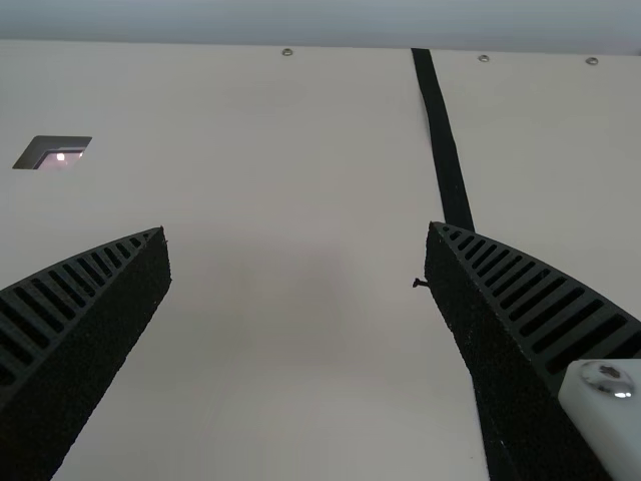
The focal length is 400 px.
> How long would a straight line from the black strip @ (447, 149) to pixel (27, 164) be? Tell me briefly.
The real-world distance between the black strip @ (447, 149) and pixel (27, 164) is approximately 42.4cm.
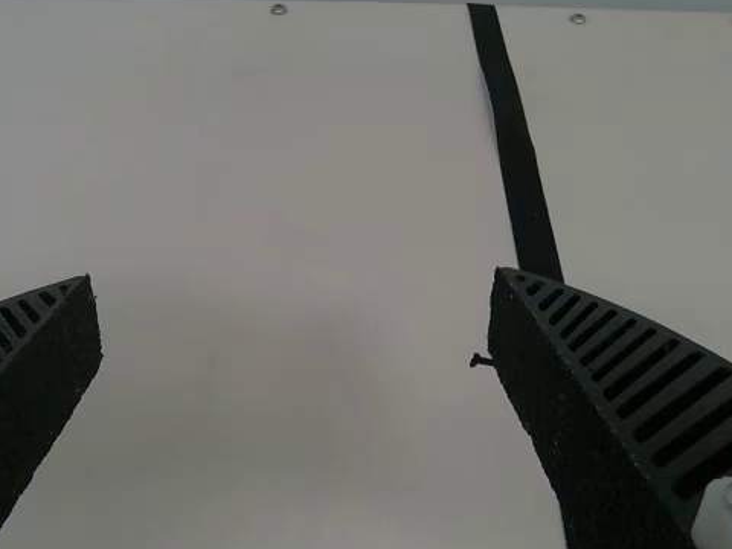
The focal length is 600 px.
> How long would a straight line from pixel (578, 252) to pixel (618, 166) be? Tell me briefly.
The real-world distance between pixel (578, 252) and pixel (618, 166) is approximately 8.8cm.
